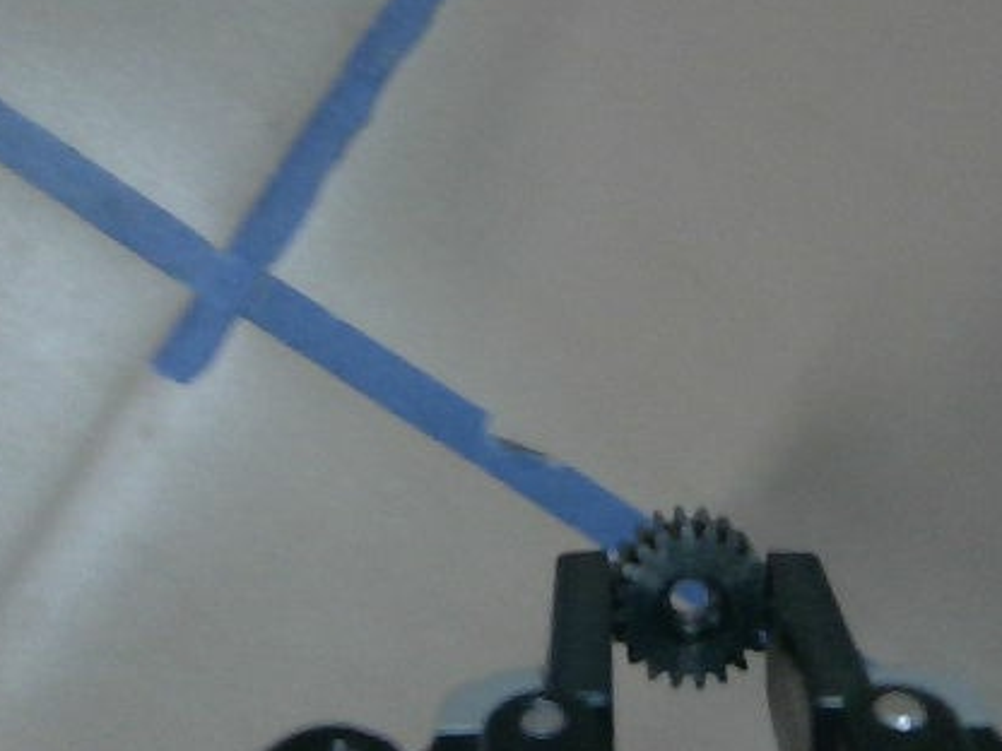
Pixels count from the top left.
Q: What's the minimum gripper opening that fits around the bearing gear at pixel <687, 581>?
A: roughly 0.020 m
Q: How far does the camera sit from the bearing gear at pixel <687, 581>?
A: roughly 0.147 m
